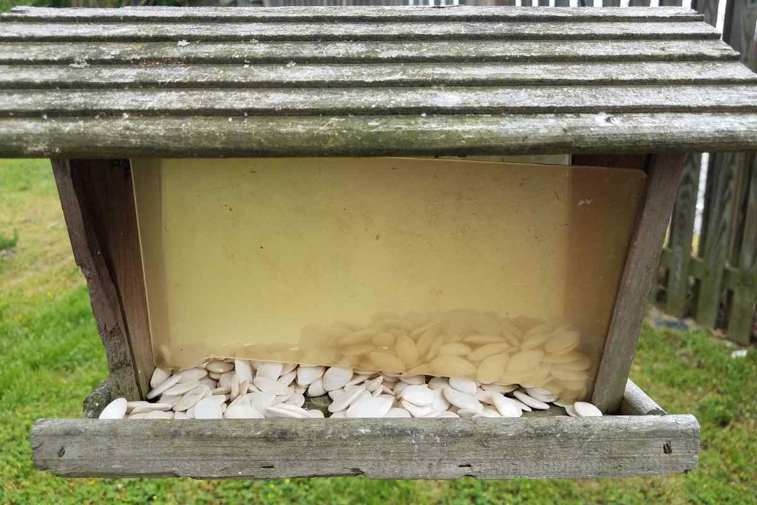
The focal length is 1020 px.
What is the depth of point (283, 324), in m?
0.467
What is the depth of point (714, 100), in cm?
39.6
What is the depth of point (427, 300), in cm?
45.8
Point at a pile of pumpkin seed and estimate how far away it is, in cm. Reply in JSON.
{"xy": [330, 386], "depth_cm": 47.2}
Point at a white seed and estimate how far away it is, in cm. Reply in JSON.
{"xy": [368, 407], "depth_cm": 45.4}
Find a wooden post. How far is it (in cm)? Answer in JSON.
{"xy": [637, 280], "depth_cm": 44.0}
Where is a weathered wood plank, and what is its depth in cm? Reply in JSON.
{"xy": [367, 447], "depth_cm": 42.7}
